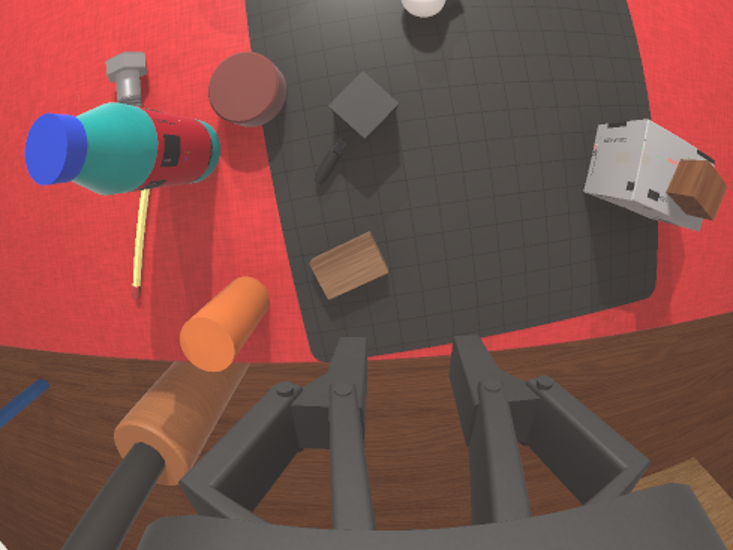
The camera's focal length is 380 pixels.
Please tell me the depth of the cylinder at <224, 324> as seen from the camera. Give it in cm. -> Roughly 20.1 centimeters from the viewpoint.
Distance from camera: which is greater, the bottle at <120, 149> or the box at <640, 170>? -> The box, by depth.
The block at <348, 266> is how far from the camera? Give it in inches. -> About 10.1 inches from the camera.
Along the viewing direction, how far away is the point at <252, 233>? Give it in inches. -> Depth: 10.5 inches.
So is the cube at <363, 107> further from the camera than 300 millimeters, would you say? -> no
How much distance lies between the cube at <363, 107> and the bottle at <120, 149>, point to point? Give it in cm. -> I'd say 13.9 centimeters.
